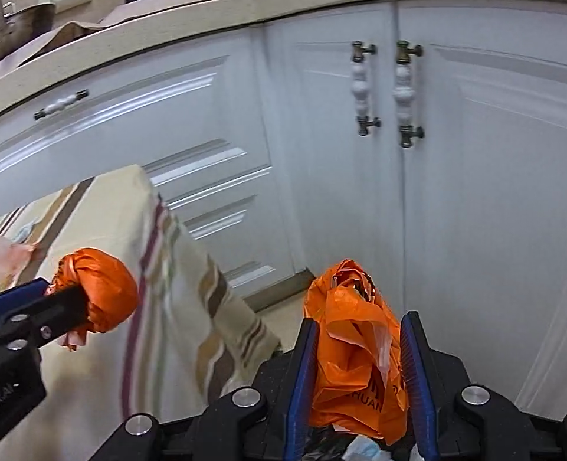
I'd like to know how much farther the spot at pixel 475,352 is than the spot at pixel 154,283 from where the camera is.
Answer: around 74 mm
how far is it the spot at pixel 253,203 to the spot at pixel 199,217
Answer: around 132 mm
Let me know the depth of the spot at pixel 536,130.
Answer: around 235 mm
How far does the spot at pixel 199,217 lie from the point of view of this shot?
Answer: around 797 mm
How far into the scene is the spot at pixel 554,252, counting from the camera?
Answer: around 255 mm
